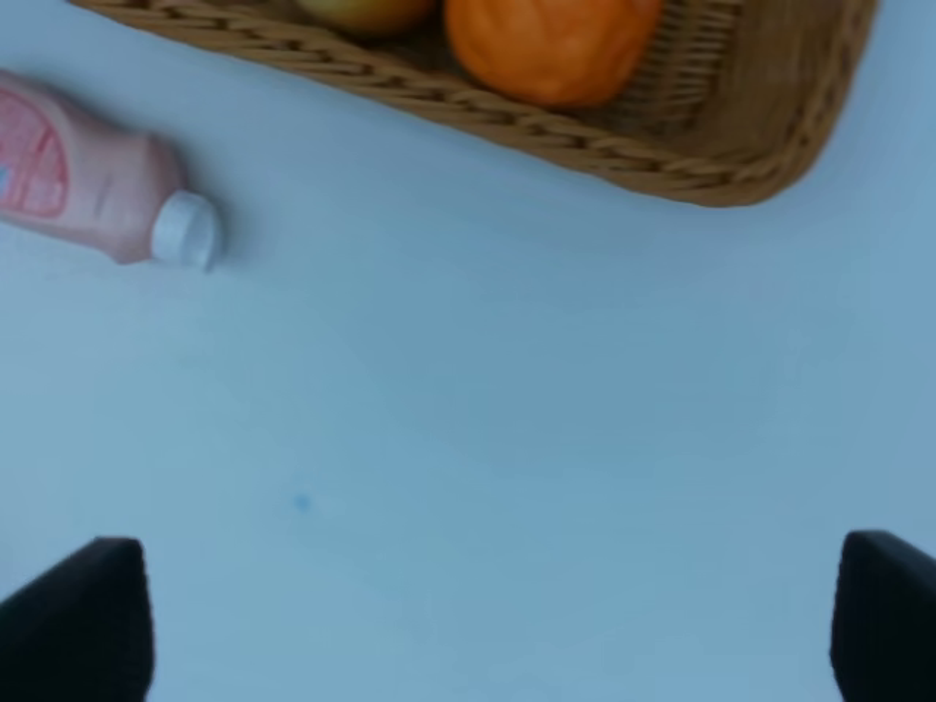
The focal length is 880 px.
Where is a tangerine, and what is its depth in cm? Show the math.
Position in the image: (550, 44)
Edge pixels: (455, 54), (642, 54)
Apparent span = 642 − 455 = 187 px
Actual span ≈ 6.2 cm
Depth = focal length × actual span / apparent span = 880 × 6.2 / 187 = 29.2 cm
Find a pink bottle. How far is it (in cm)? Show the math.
Position in the image: (88, 192)
Edge pixels: (80, 245), (123, 127)
Apparent span = √((123 − 80)² + (245 − 127)²) = 126 px
Actual span ≈ 4.9 cm
Depth = focal length × actual span / apparent span = 880 × 4.9 / 126 = 34.2 cm
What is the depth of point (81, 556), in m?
0.11
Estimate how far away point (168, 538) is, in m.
0.36
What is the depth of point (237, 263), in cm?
36.2
